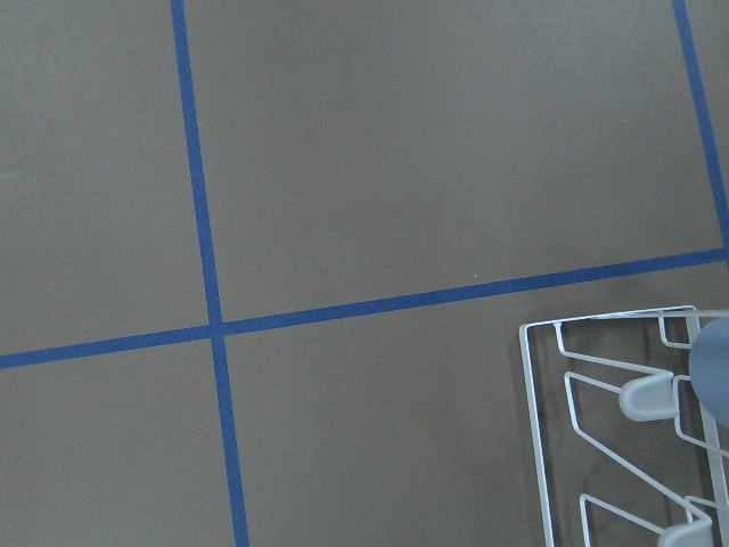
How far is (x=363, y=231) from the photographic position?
16.12 inches

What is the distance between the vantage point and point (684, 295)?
1.334 ft

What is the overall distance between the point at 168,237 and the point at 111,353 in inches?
3.83

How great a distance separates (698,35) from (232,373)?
0.459 m

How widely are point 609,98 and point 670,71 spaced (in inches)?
2.19

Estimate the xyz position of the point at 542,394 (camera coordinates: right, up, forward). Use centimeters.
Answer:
(13.4, -9.0, 39.8)

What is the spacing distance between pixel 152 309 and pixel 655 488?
1.316 feet

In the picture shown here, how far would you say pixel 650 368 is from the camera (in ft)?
1.292

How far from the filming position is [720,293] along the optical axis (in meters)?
0.407

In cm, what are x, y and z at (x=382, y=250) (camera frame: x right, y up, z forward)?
(1.4, 2.0, 40.8)

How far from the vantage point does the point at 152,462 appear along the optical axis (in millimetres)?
392

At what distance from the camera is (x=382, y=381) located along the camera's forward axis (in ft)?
1.309

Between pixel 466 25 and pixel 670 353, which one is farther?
pixel 466 25

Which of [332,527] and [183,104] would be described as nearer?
[332,527]

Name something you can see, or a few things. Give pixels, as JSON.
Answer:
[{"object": "cup", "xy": [714, 365]}]

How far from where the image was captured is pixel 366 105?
0.419 meters

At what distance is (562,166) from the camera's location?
41.6 cm
